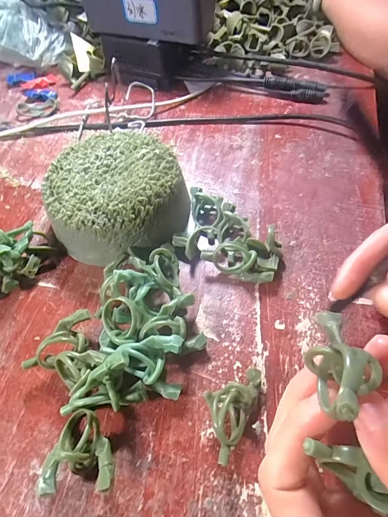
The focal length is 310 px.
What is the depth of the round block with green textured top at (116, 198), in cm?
24.3
